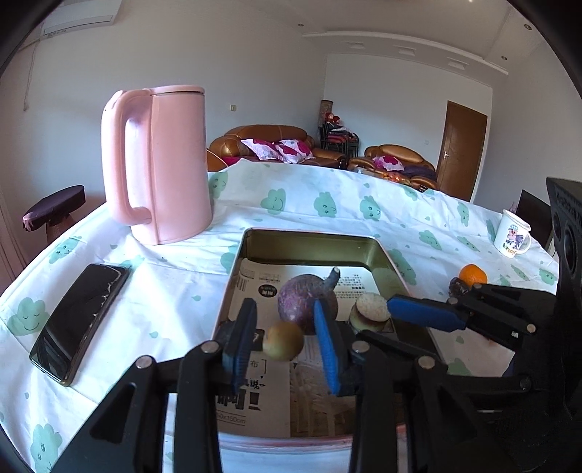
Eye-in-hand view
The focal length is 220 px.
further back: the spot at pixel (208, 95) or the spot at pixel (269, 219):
spot at pixel (208, 95)
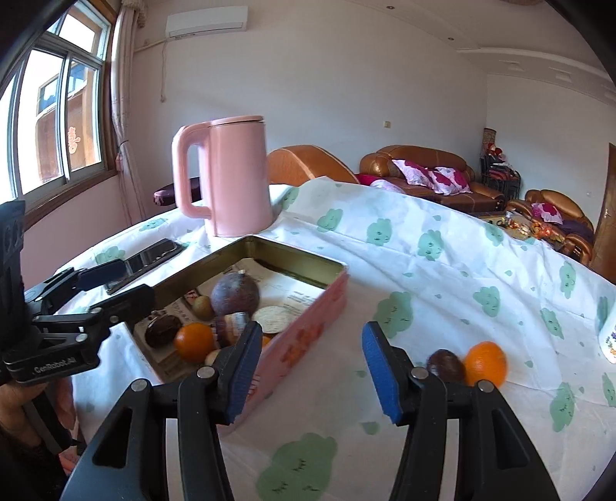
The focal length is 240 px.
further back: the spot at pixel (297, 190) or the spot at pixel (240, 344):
spot at pixel (297, 190)
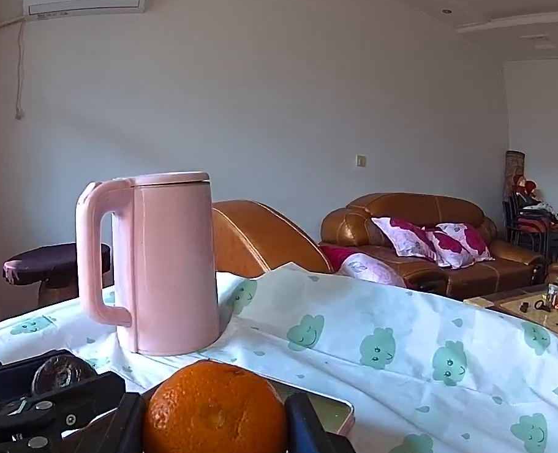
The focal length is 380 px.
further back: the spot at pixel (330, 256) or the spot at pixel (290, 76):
spot at pixel (290, 76)
